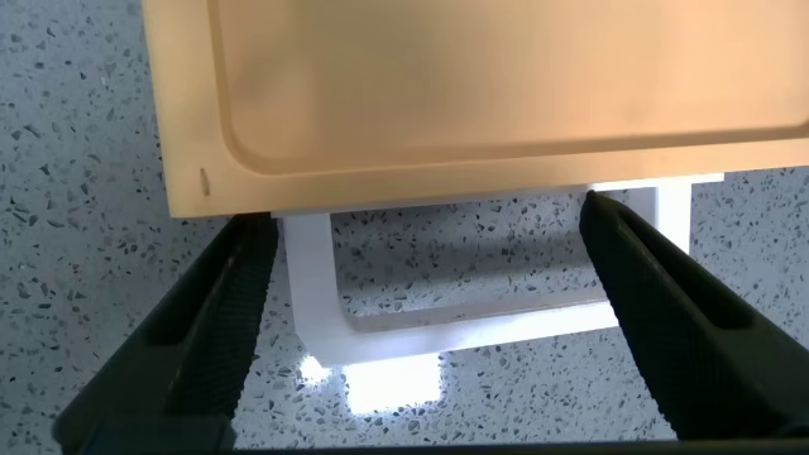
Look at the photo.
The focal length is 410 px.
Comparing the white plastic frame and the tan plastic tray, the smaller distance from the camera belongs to the tan plastic tray.
